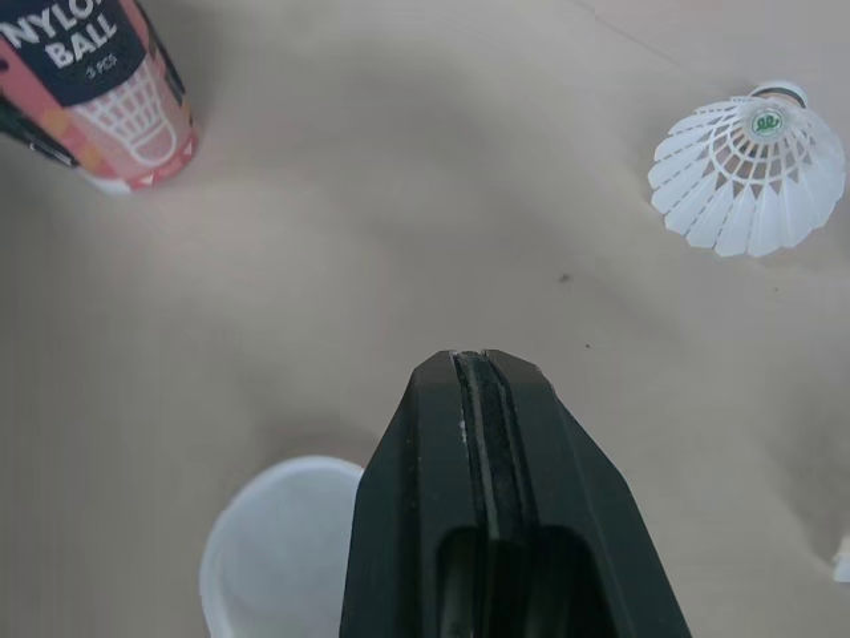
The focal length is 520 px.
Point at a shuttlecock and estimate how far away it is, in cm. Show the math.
Location: (748, 173)
Edge pixels: (720, 102), (775, 249)
Span in the image = √((775 − 720)² + (249 − 102)²) = 157 px
Physical span ≈ 5.5 cm
Distance = focal length × physical span ÷ span in the image = 520 × 5.5 ÷ 157 = 18.2 cm
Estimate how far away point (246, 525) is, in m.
0.154
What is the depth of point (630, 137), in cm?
21.3
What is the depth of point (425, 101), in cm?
22.7
